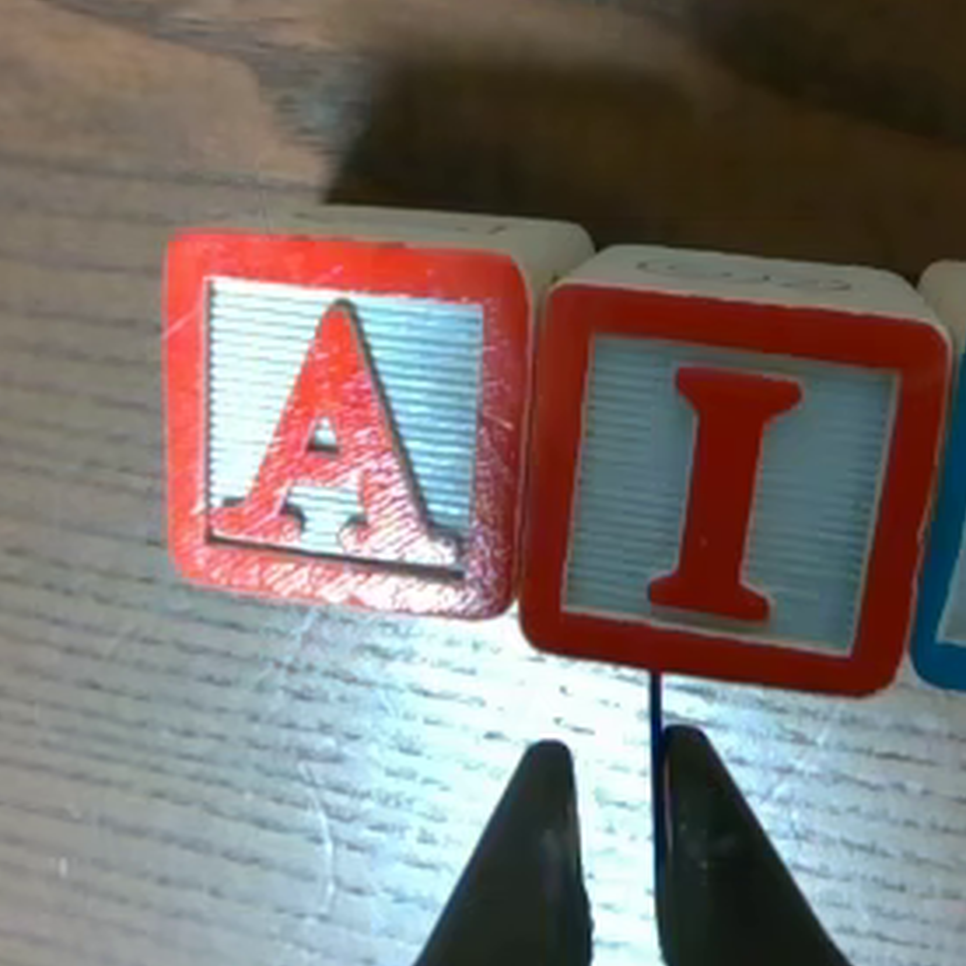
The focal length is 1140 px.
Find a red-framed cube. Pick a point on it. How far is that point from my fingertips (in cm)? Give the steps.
Where the fingertips would meet: pixel (582, 835), depth ≈ 9.5 cm
Red-framed cube: pixel (740, 372), depth ≈ 8.3 cm
Forward = object depth - fingertip depth = 8.3 - 9.5 = -1.2 cm
Right of the fingertips ≈ 1.1 cm
Down from the fingertips ≈ -3.8 cm
Straight-line distance = √(forward² + right² + down²) = √((-1.2)² + 1.1² + (-3.8)²) = 4.1 cm
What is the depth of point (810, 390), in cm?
8.2
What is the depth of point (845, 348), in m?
0.081
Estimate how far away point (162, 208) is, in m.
0.119
